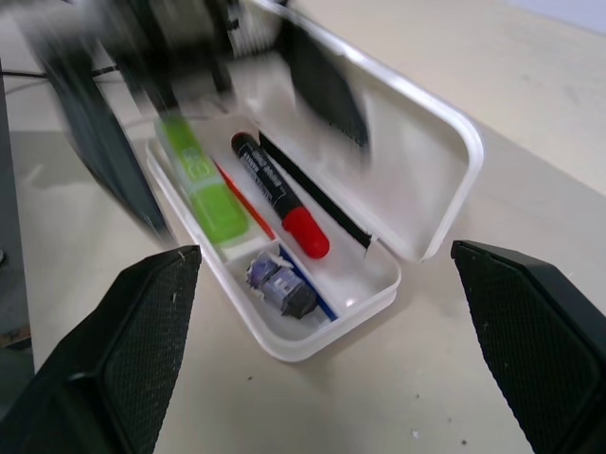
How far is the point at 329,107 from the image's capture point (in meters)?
0.16

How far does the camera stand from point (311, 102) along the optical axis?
0.17m

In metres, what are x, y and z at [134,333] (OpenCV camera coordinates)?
(-0.028, 0.018, 0.063)

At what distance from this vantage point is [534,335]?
6.8 cm

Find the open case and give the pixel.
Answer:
(428, 181)

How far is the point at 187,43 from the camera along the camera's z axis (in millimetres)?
146

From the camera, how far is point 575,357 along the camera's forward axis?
59 millimetres

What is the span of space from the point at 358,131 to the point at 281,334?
11.0 cm

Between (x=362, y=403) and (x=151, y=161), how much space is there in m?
0.23

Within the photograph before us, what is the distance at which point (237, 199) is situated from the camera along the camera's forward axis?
0.823 ft

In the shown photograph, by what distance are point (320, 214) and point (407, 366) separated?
0.367ft

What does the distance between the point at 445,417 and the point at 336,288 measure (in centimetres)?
8.2

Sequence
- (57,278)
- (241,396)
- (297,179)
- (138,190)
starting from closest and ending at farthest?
(138,190) < (241,396) < (57,278) < (297,179)

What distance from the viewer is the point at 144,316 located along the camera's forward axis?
0.07 meters

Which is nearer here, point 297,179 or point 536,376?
point 536,376

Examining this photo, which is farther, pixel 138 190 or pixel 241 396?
pixel 241 396

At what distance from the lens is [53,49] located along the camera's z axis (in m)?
0.13

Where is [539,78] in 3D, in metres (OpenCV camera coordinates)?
(0.295, -0.182, 0.447)
